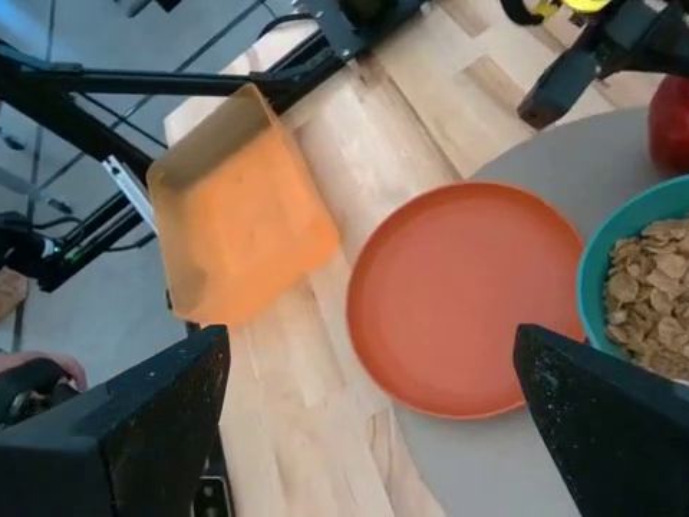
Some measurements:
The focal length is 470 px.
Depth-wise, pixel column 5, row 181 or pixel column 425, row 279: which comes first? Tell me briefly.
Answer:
Closer: pixel column 425, row 279
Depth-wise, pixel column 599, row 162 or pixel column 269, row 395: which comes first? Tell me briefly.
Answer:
Closer: pixel column 599, row 162
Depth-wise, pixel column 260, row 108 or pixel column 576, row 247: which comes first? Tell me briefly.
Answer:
Closer: pixel column 576, row 247
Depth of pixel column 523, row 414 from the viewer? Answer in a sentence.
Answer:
Its depth is about 34.1 centimetres.
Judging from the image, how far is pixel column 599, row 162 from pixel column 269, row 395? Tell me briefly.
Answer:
Roughly 36.2 centimetres.
